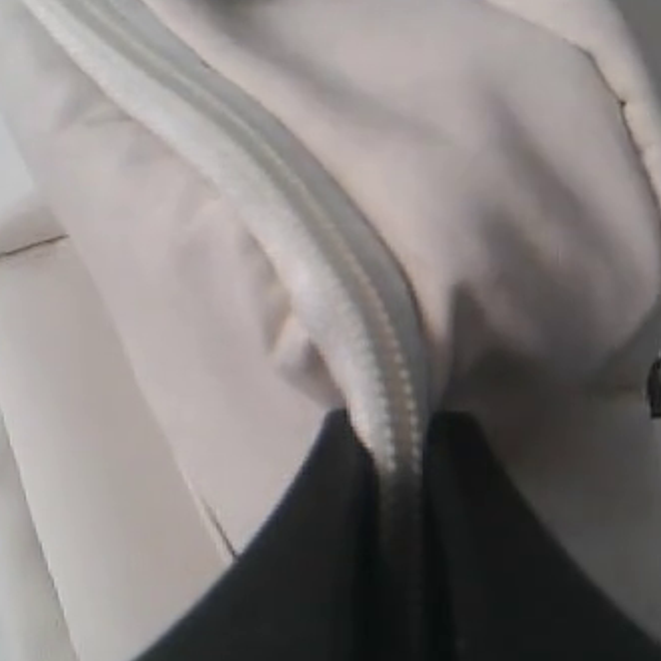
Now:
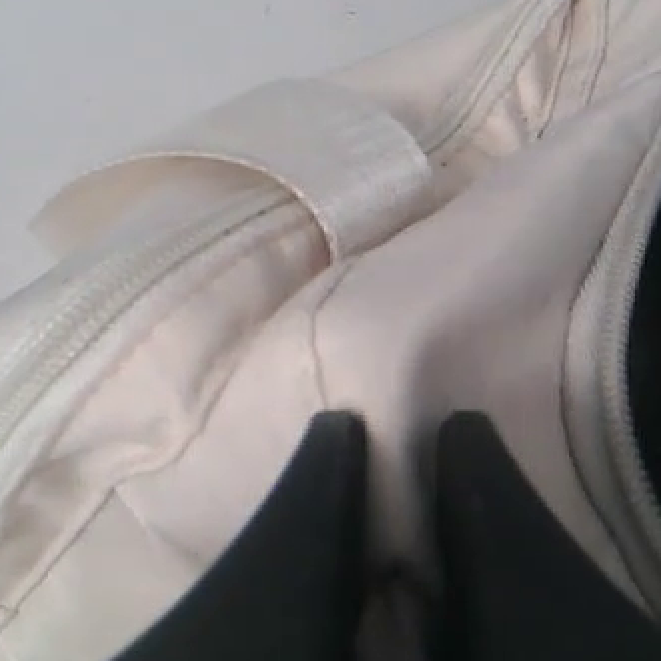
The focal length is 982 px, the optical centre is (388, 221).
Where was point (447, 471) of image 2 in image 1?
on the gripper
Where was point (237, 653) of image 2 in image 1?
on the gripper
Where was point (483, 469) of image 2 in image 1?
on the gripper
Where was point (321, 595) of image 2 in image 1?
on the gripper
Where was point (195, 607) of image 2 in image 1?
on the gripper
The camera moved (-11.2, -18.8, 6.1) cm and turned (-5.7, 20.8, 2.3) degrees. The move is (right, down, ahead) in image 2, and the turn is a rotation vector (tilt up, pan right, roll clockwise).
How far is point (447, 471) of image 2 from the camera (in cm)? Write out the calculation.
Match in image 1: it moves with the camera, so can't triangulate
Depth ≈ 10.2 cm
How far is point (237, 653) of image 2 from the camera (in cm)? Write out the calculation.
Match in image 1: it moves with the camera, so can't triangulate
Depth ≈ 6.9 cm
